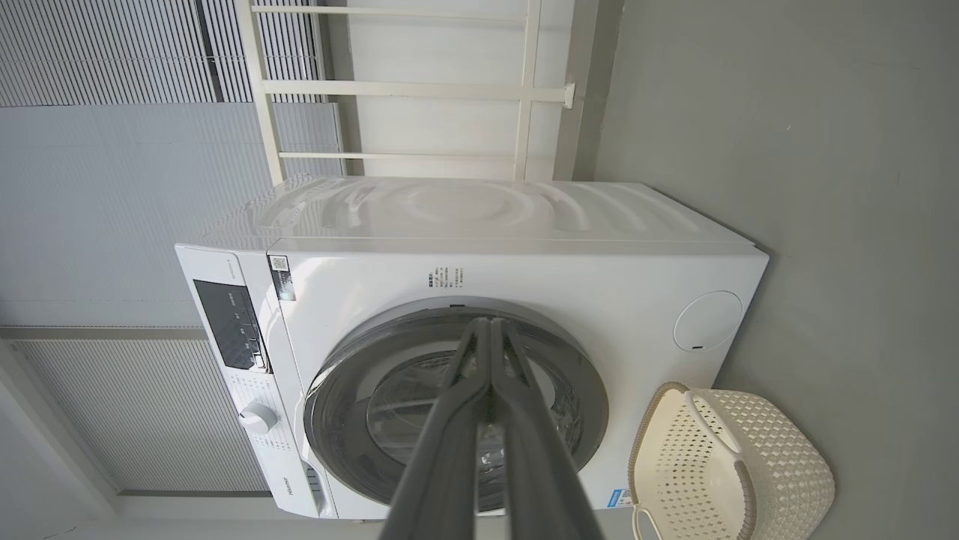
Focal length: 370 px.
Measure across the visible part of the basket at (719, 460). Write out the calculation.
Real size ~ 28.5 cm
Endpoints: (629, 460), (825, 460)
Size in pixels = 825 - 629 = 196 px
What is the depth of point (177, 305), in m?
1.29
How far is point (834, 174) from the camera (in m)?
0.41
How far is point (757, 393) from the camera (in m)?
0.51
